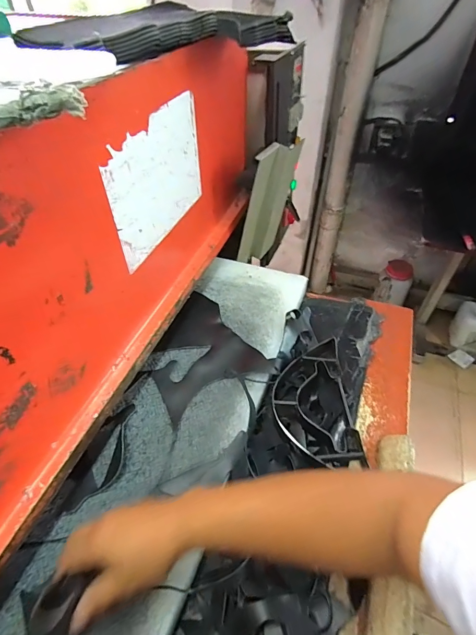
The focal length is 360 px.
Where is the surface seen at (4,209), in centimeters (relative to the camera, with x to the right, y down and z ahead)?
(-19.3, -8.9, 30.2)

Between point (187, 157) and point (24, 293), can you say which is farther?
point (187, 157)

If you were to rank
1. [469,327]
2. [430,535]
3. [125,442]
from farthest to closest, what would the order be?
[469,327] → [125,442] → [430,535]

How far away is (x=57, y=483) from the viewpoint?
0.417 metres

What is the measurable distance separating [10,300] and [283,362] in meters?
0.408

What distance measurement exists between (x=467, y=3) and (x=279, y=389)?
1542mm

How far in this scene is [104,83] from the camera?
1.229 ft

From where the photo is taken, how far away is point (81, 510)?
447 millimetres

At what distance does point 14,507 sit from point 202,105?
0.602m

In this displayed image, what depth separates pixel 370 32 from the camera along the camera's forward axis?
133.6cm

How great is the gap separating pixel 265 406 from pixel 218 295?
0.834 feet

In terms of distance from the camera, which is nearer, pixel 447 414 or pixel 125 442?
pixel 125 442

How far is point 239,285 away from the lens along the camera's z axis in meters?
0.750

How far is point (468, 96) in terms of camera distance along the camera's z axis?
146.4cm

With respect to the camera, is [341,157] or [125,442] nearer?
[125,442]

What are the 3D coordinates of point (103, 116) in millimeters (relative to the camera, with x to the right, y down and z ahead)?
(-142, -212, 384)

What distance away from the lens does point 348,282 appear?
7.522 ft

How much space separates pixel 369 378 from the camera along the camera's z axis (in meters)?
0.611

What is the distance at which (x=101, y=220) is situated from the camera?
1.387 feet

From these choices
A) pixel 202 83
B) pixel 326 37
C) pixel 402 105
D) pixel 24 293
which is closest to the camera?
pixel 24 293

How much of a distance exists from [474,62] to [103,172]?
5.365 ft

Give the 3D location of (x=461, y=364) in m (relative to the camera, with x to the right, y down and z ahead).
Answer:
(1.141, 0.238, 1.857)

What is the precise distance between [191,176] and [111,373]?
345mm
